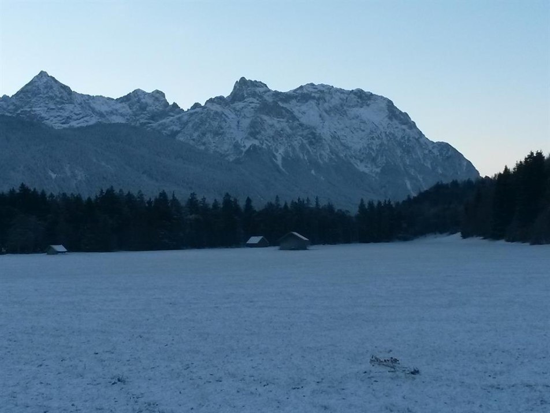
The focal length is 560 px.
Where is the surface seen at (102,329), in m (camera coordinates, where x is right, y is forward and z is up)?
(-6.16, 19.84, -4.38)

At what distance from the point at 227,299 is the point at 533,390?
656 inches

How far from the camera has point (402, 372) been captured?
1371 cm

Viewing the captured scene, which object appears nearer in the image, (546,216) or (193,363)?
(193,363)

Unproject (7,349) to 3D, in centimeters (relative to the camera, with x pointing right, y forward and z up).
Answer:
(-822, 1706, -437)

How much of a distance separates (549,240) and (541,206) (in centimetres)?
619

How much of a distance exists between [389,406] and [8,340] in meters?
13.0

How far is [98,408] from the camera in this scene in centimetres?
1177

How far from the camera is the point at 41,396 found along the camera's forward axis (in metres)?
12.6

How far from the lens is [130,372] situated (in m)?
14.2

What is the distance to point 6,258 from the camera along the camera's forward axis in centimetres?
7931

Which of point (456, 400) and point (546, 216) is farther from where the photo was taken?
point (546, 216)

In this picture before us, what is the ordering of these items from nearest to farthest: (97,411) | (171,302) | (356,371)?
(97,411) → (356,371) → (171,302)

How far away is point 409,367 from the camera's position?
46.5 ft

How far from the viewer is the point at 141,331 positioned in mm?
19281

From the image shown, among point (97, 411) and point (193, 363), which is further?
point (193, 363)

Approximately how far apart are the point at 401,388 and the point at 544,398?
117 inches

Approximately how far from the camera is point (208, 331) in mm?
19125

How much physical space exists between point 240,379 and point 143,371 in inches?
106

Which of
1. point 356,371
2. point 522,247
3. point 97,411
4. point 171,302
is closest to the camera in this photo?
point 97,411

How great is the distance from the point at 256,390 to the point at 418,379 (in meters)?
3.84

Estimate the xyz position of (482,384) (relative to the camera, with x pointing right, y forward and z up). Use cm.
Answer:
(475, 1271, -408)

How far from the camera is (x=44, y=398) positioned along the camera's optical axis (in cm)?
1244
